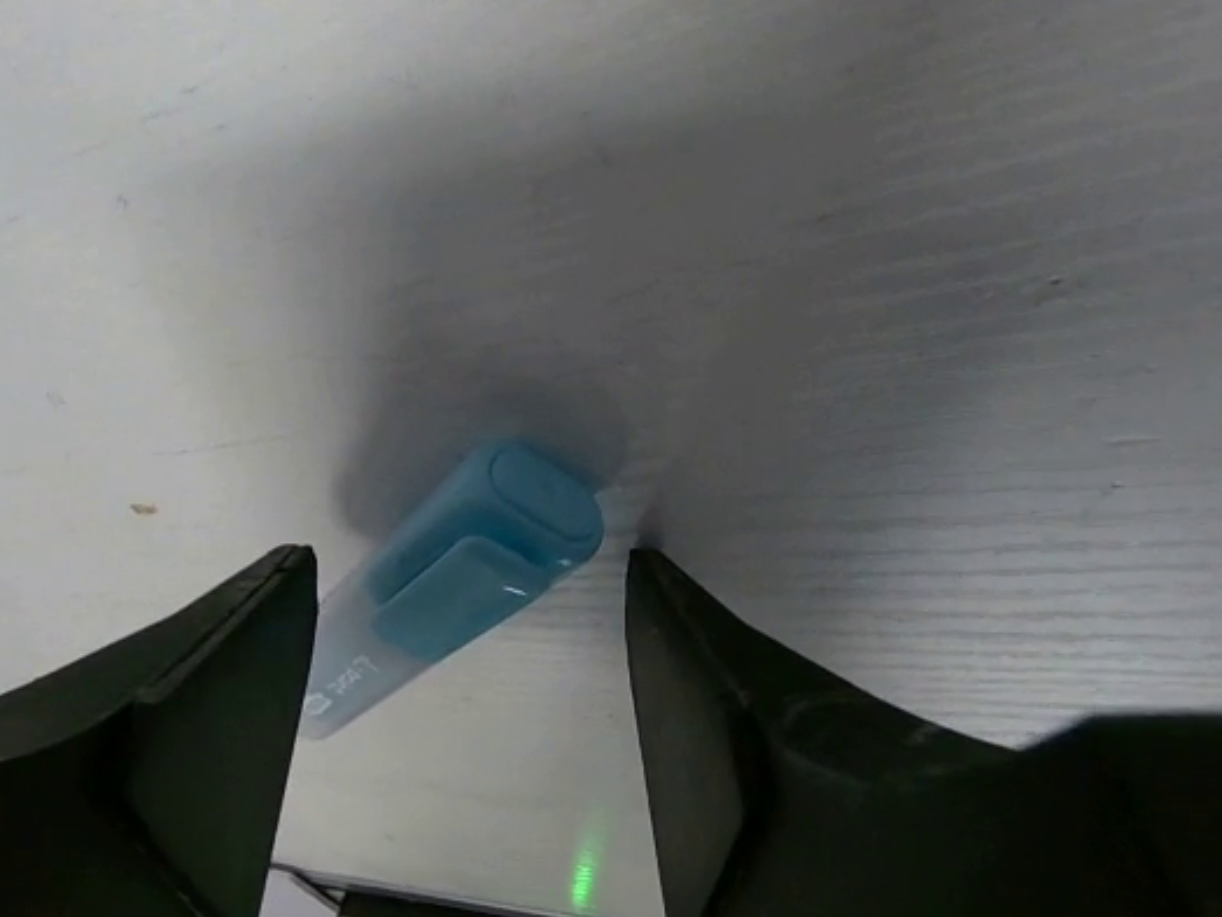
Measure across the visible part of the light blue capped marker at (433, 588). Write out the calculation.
True size ≈ 2.2 cm
Edges: (392, 532), (472, 641)
Size in pixels = √((472 - 392)² + (641 - 532)²) = 135 px
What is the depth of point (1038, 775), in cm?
3.8
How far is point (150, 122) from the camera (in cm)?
11.0
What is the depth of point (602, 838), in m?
0.24
